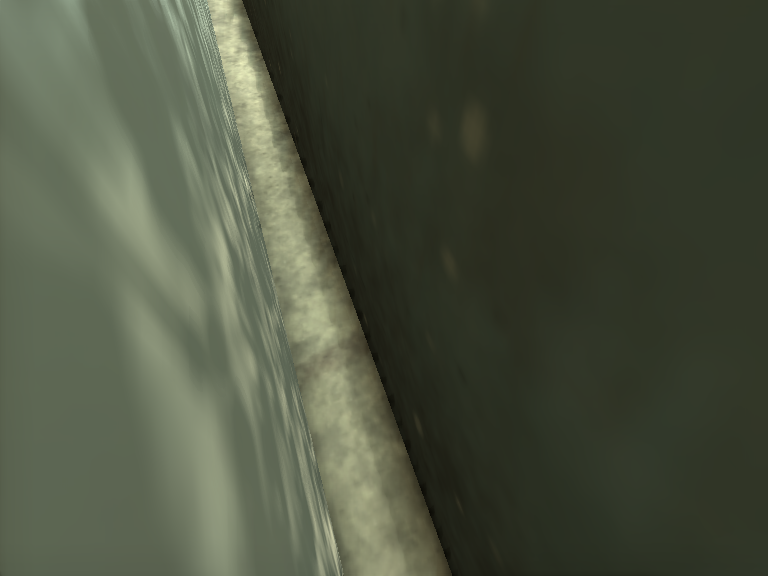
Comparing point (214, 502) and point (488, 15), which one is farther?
point (488, 15)

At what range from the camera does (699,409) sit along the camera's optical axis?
0.082m

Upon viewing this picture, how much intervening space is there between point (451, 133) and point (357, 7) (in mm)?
125

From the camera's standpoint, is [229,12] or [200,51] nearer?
[200,51]

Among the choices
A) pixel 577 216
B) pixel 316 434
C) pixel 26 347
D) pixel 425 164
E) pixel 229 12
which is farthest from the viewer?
pixel 229 12

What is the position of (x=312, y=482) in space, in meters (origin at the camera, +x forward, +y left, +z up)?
(0.310, 0.057, -0.155)

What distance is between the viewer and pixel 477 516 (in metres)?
0.253

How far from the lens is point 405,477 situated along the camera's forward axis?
433 millimetres

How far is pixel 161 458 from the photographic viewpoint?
6.0 centimetres

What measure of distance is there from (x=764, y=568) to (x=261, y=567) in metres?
0.110

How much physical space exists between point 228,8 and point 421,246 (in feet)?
4.305

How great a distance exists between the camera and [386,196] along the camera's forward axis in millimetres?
262

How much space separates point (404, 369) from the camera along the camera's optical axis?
349 mm

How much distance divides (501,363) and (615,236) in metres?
0.085

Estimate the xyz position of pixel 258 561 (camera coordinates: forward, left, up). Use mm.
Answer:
(98, 31, -68)

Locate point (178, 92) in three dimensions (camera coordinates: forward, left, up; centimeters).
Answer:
(17.1, 9.0, 8.6)

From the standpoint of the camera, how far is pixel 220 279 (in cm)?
15.0

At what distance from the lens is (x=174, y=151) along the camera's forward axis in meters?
0.130

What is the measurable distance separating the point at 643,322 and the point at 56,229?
110 mm

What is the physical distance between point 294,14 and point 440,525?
54.0cm

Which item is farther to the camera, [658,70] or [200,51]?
[200,51]

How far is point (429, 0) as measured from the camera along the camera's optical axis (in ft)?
0.472

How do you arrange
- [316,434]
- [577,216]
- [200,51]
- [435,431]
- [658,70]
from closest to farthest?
[658,70] → [577,216] → [435,431] → [200,51] → [316,434]
